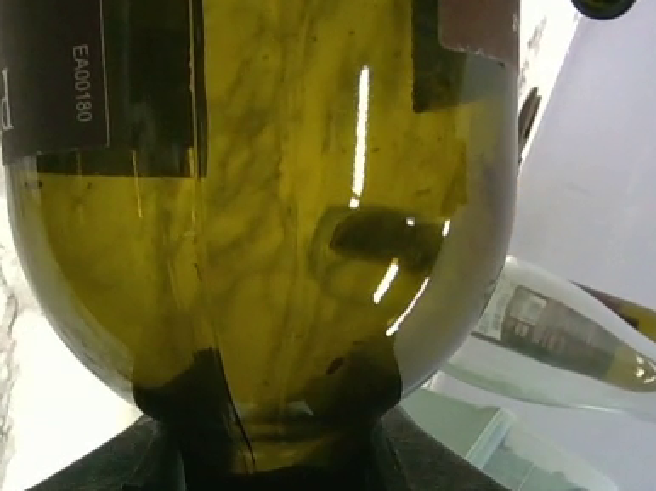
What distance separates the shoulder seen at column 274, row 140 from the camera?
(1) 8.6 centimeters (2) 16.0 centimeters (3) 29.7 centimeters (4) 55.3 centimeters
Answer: (1)
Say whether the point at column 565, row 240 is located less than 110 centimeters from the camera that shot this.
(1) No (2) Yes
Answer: (2)
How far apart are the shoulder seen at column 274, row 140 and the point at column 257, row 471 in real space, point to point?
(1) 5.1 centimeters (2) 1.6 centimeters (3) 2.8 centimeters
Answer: (1)
